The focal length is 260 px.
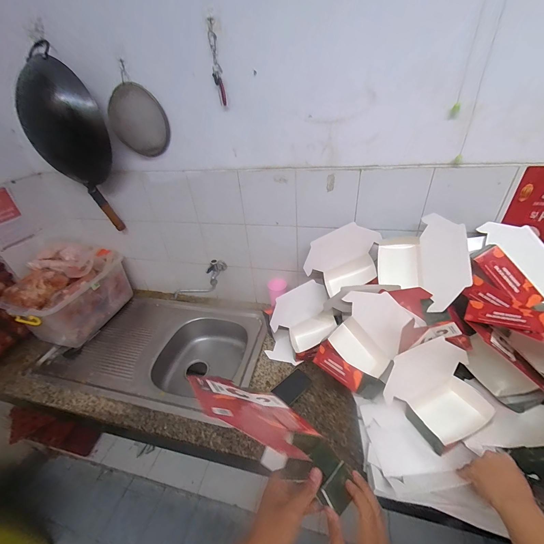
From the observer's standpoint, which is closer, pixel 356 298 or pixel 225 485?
pixel 356 298

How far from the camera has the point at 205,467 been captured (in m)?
1.391

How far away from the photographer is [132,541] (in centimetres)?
129.5

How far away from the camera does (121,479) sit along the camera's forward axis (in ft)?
4.759

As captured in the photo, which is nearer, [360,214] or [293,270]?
[360,214]

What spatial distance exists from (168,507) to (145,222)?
1477mm

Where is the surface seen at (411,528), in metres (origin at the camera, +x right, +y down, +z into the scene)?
(0.600, 1.100, 1.105)

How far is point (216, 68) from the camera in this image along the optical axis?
2.339 ft

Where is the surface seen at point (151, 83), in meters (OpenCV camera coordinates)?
(-0.356, -0.559, 0.762)

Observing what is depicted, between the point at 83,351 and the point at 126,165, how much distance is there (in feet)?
2.663

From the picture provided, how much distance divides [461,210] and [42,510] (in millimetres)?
2381

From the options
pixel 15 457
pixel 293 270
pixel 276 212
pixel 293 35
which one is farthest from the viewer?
pixel 15 457

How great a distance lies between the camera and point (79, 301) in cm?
109.4

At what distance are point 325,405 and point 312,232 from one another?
0.586 metres

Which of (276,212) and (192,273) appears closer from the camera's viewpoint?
(276,212)

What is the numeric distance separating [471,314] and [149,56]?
3.810 feet

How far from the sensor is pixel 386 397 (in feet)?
2.257

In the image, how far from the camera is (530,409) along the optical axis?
717 mm

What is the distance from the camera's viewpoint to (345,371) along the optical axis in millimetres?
731

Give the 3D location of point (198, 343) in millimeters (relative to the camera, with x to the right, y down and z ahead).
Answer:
(-353, 345, 1236)

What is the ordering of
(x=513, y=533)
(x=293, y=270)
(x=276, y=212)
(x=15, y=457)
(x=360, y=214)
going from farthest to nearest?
(x=15, y=457), (x=293, y=270), (x=276, y=212), (x=360, y=214), (x=513, y=533)

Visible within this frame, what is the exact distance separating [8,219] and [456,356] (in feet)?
5.716

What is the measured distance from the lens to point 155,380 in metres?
1.012
